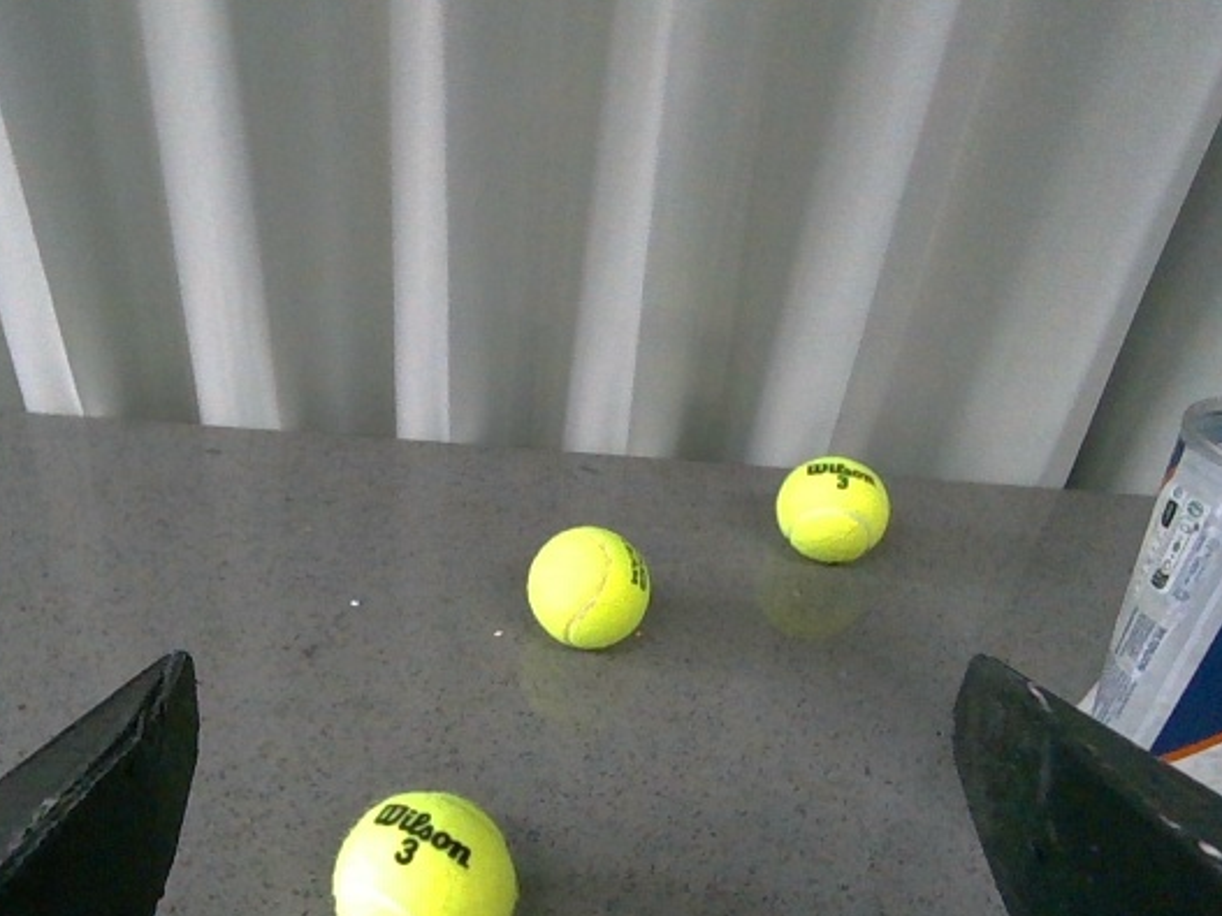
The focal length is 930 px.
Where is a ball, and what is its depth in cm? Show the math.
Pixel: (420, 889)
Opposite edges: (332, 889), (518, 889)
Size in pixels = 518 - 332 = 186 px
Actual size ≈ 6.8 cm
Distance from the camera = focal length · actual size / size in pixels = 930 · 6.8 / 186 = 34.0 cm
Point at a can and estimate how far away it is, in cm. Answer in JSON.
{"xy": [1181, 601], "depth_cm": 33.1}
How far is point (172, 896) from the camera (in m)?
0.372
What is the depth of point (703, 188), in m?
0.606
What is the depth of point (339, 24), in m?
0.577
